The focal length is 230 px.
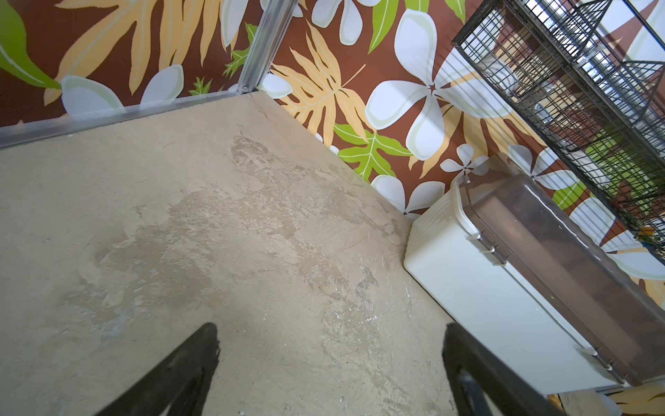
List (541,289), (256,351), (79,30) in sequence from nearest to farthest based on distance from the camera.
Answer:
1. (256,351)
2. (79,30)
3. (541,289)

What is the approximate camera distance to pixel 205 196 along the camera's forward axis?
264 millimetres

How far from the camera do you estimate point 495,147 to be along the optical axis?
479 mm

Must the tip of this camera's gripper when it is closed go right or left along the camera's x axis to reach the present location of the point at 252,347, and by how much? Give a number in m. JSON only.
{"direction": "left", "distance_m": 0.067}

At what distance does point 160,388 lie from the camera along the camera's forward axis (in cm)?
6.3

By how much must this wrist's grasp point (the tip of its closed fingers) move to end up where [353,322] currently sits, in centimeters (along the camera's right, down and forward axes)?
(2.8, 8.1, 18.8)

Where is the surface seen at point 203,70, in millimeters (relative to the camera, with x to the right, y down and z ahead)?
(-225, -222, 408)

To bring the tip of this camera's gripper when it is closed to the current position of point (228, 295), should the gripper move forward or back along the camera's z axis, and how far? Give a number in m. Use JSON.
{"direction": "forward", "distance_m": 0.121}

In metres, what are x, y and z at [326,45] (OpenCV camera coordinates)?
(-0.009, -0.307, 0.480)

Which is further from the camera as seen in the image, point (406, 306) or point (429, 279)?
point (429, 279)

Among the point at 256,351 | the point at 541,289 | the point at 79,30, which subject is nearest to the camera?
the point at 256,351

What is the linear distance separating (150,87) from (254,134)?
15.3 cm

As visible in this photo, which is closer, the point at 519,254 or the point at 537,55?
the point at 519,254

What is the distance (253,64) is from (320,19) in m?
0.166

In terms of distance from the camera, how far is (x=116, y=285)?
0.567 ft

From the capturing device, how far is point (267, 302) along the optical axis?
0.766ft

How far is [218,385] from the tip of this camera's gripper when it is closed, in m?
0.137

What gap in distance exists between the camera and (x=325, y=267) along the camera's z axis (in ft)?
1.011

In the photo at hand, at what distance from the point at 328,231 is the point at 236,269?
0.507ft

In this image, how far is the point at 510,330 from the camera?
36.5 cm

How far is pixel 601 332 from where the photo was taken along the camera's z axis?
31.7cm

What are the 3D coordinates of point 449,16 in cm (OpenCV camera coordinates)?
(20.8, -31.0, 40.7)

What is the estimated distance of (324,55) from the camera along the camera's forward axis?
0.490 meters

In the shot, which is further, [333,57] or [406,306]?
[333,57]

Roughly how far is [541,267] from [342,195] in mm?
313

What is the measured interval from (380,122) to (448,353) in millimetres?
489

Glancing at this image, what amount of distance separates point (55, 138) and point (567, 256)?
1.897 feet
